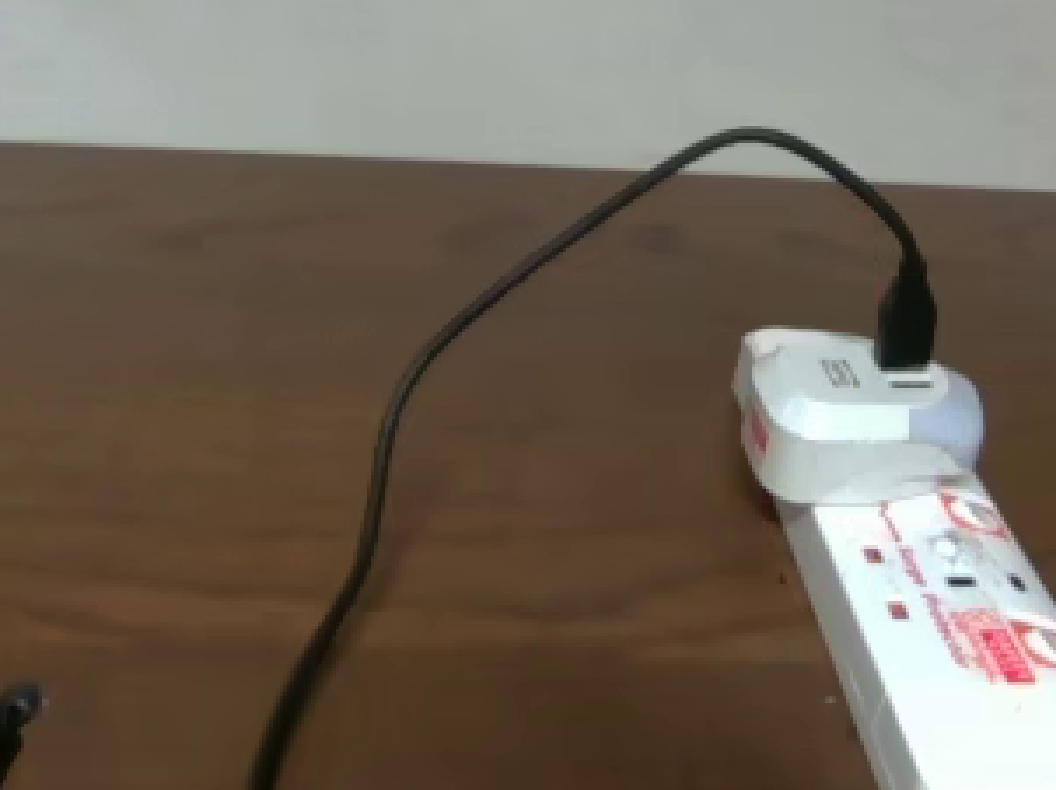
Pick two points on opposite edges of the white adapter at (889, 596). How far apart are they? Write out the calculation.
Actual size ≈ 6.5 cm
Edges: (818, 625), (1020, 546)
Size in the image = √((1020 − 818)² + (625 − 546)²) = 217 px
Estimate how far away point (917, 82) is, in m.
0.603
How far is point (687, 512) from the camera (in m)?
0.376
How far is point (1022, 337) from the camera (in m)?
0.494
